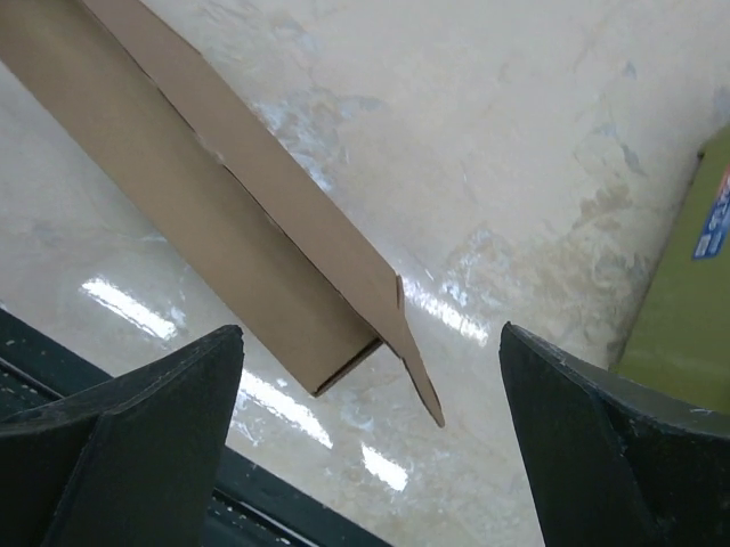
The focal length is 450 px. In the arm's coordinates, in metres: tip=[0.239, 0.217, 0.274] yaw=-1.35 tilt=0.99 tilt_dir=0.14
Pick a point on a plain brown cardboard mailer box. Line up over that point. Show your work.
Plain brown cardboard mailer box: pixel (130, 90)
Going straight down, the gripper lands at: (351, 332)
Gap right in the image ≈ -0.113 m
Gap up in the image ≈ 0.120 m
Image right, in the arm's axes = (cos(yaw), sin(yaw)) = (cos(-1.35), sin(-1.35)) = (0.219, -0.976)
Image up, in the arm's axes = (-sin(yaw), cos(yaw)) = (0.976, 0.219)
Move = gap right × image right + gap up × image up = -0.113 × (0.219, -0.976) + 0.120 × (0.976, 0.219) = (0.092, 0.137) m
New position = tip + move = (0.239, 0.217) + (0.092, 0.137) = (0.331, 0.354) m
Distance to move = √(0.092² + 0.137²) = 0.165 m
Lined up before the move (within 0.02 m)? 0.165 ≥ 0.02, so no
